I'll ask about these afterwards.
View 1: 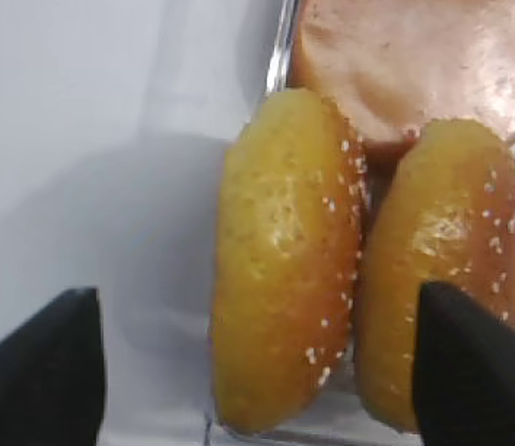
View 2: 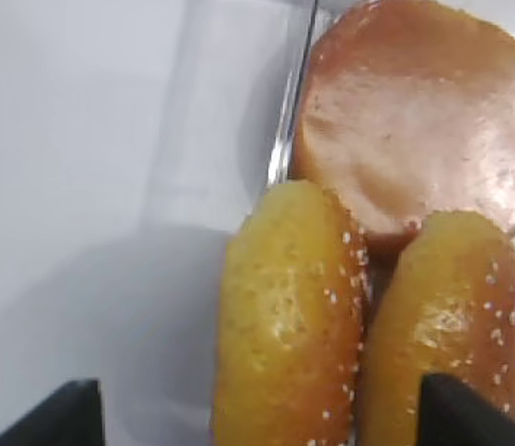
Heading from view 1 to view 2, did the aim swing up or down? up
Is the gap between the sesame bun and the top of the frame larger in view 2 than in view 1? yes
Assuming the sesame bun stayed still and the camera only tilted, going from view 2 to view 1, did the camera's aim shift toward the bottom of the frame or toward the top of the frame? toward the bottom of the frame
